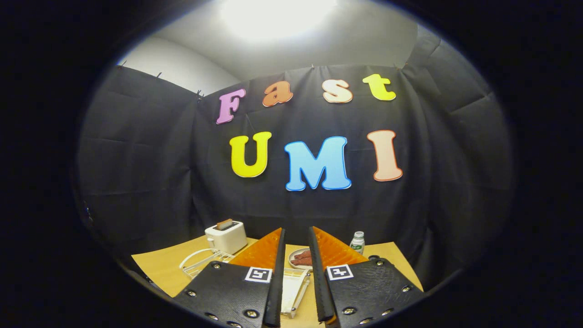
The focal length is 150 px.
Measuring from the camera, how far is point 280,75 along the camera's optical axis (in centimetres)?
95.5

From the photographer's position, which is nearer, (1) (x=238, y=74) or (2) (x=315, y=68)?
(2) (x=315, y=68)

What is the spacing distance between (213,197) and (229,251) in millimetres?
485

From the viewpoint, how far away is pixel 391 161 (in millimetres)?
654

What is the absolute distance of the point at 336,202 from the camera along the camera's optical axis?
27.65 inches

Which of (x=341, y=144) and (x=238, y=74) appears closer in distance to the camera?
(x=341, y=144)

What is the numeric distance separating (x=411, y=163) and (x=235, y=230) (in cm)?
98.5

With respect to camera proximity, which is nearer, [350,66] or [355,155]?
[355,155]

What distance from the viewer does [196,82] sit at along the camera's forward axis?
5.409 feet

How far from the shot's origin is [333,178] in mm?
727

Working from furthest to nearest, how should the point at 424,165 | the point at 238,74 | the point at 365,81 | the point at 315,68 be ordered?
the point at 238,74 > the point at 315,68 > the point at 365,81 > the point at 424,165

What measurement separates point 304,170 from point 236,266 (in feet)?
2.363

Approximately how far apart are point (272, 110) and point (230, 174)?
1.795ft

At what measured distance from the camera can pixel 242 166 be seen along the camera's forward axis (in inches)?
34.75

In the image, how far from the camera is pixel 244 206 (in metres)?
0.845

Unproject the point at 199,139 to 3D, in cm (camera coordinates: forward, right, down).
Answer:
(97.9, -76.4, -27.9)

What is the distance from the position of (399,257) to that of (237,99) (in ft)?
4.892

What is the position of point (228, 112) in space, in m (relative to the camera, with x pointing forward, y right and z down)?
(0.981, -0.513, -0.501)

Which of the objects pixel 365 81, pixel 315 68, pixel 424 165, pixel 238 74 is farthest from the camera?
pixel 238 74

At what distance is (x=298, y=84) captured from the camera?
0.895 metres

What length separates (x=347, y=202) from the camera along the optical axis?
2.257 feet

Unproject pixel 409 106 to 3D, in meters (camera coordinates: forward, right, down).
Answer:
(0.660, 0.724, -0.466)

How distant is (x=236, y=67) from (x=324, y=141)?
10.409ft
